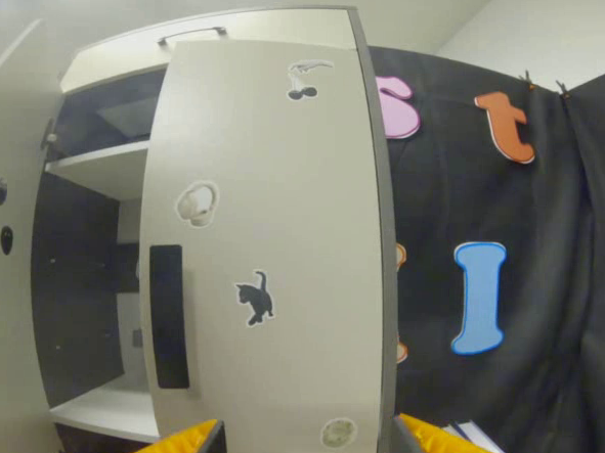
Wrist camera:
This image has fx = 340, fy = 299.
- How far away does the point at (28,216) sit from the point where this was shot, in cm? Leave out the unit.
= 33.8
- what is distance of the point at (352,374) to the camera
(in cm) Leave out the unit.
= 33.3
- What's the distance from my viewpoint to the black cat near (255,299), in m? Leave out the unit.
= 0.342
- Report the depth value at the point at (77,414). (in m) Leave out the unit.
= 0.328
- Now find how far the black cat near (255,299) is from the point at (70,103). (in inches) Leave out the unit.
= 19.5
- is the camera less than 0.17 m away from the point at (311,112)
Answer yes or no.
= No.
